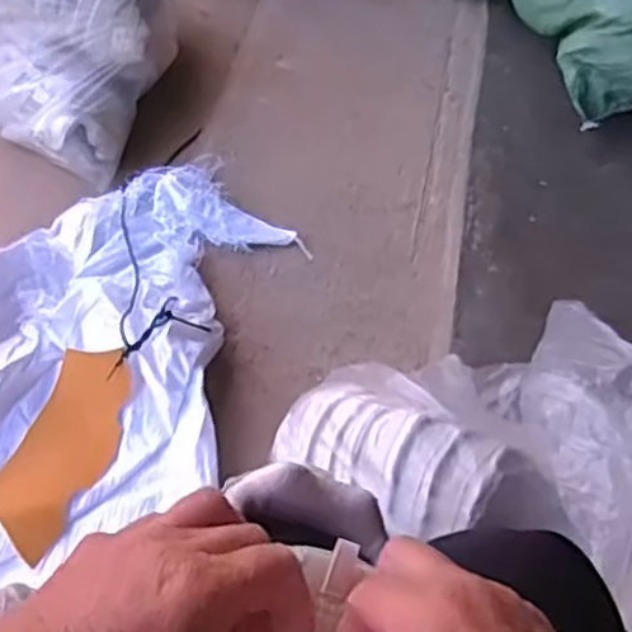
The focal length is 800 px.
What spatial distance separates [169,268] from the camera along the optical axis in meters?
1.02

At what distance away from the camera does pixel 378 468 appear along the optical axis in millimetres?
723

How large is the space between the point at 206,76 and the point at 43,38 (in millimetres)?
419

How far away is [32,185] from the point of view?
1190 mm

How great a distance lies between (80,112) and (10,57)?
0.15 m

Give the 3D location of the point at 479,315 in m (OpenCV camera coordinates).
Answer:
(0.207, -0.001, 1.022)

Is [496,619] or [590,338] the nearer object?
[496,619]

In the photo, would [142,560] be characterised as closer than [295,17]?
Yes

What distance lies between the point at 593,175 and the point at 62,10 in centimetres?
80.0

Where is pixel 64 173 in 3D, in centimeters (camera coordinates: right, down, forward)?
(-38.7, -21.9, 121.2)

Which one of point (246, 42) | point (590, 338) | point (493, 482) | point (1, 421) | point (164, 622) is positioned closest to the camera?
point (164, 622)

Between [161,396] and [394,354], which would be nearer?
[161,396]

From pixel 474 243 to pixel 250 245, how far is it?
0.31 m

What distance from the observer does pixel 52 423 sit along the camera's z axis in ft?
3.06

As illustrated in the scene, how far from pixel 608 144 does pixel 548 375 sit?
55.2 centimetres

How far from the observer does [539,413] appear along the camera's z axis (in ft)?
2.50

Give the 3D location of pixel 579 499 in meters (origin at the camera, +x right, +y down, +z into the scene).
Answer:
(0.222, 0.154, 0.687)

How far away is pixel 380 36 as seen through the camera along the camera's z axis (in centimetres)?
142.3

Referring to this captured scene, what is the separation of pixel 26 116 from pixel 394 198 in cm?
57.4

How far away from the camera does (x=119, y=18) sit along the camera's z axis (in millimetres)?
1133

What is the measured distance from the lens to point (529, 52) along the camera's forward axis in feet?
4.44

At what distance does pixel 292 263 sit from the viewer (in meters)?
1.09

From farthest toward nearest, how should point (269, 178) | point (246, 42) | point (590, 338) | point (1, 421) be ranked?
point (246, 42) > point (269, 178) > point (1, 421) > point (590, 338)
